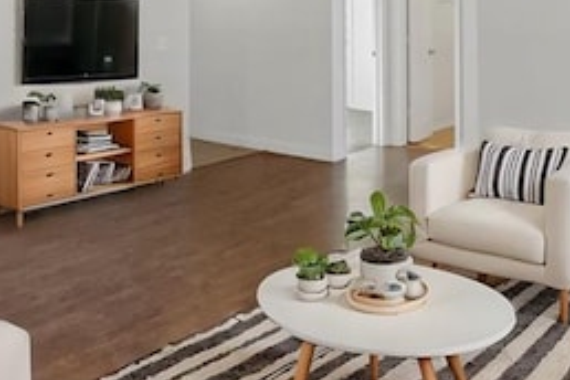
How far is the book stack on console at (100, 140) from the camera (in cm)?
680.9
